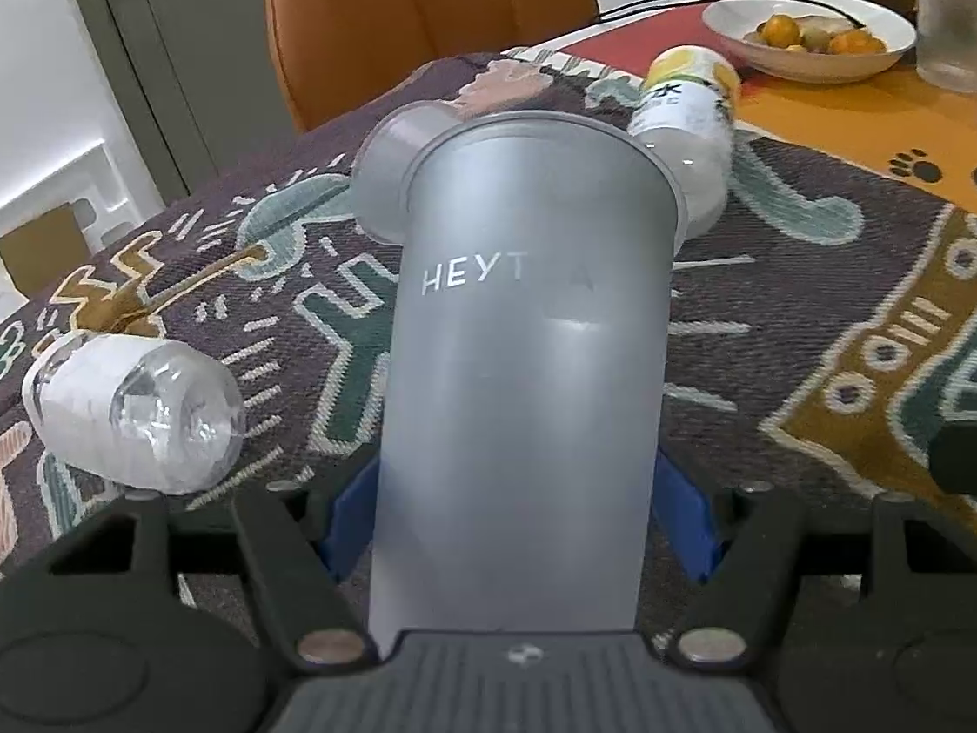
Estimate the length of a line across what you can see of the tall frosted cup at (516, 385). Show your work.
Physical size ≈ 5.6 cm
Opposite edges: (389, 374), (660, 398)
Size in pixels = √((660 - 389)² + (398 - 374)²) = 272 px
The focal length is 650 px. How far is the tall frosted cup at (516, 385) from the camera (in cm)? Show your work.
Depth = focal length × physical size / size in pixels = 650 × 5.6 / 272 = 13.4 cm
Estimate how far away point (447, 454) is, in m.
0.120
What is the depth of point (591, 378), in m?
0.123
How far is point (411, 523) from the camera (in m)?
0.119
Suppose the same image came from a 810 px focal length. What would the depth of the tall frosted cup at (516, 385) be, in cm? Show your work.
Depth = focal length × physical size / size in pixels = 810 × 5.6 / 272 = 16.7 cm
